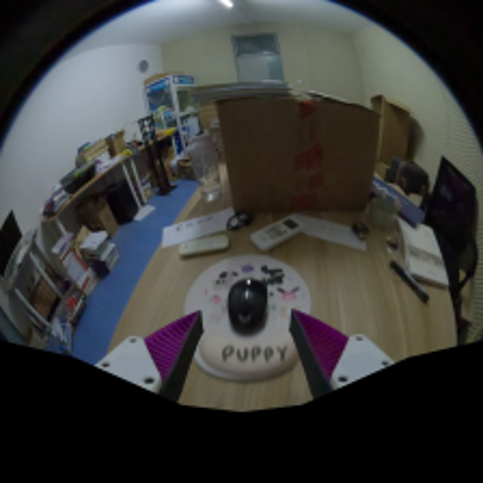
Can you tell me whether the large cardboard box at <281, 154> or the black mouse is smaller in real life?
black mouse
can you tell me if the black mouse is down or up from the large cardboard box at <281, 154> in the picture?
down
